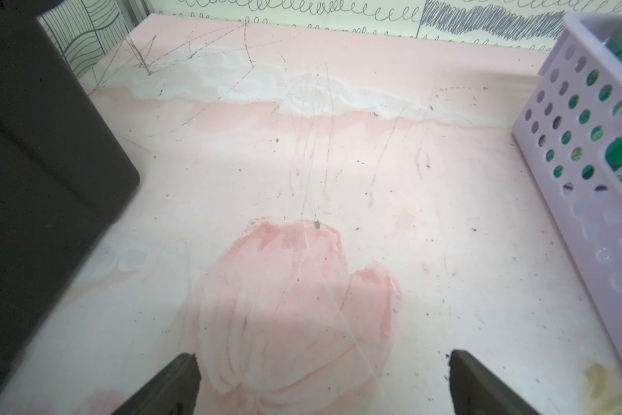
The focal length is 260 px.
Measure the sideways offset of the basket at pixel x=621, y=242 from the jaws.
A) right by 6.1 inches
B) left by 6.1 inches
A
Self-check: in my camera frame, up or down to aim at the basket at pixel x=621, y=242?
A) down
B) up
B
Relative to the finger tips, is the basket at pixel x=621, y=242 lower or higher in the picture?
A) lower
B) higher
B
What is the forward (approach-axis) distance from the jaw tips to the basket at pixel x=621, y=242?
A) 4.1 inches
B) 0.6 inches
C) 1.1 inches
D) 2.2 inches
D
